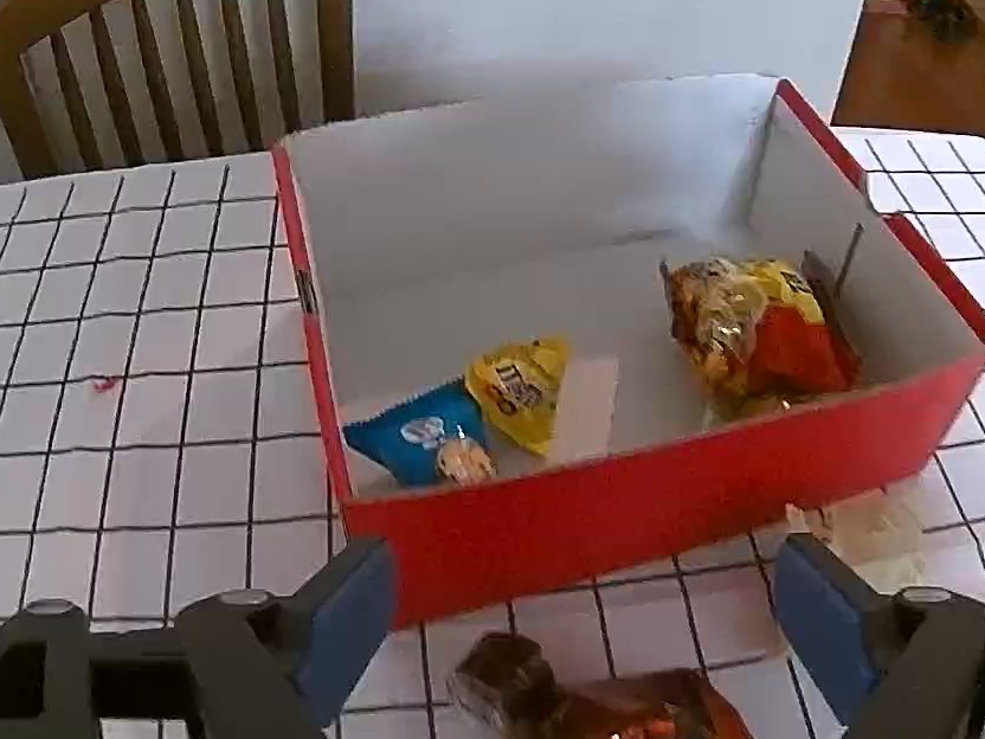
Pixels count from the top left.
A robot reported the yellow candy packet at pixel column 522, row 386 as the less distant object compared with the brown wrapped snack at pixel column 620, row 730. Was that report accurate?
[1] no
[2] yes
1

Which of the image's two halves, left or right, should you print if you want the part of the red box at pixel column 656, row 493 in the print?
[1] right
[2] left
1

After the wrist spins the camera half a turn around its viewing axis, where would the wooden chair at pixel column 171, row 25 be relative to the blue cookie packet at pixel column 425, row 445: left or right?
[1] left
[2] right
2

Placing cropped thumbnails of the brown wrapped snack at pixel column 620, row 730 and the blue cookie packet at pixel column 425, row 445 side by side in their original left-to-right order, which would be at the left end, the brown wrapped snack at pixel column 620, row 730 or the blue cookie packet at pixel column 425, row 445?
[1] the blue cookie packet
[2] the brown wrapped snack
1

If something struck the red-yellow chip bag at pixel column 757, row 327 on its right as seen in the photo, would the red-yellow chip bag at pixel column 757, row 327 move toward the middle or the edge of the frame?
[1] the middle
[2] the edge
1

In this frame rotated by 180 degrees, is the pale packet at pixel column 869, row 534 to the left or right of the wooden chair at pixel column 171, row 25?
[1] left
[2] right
1

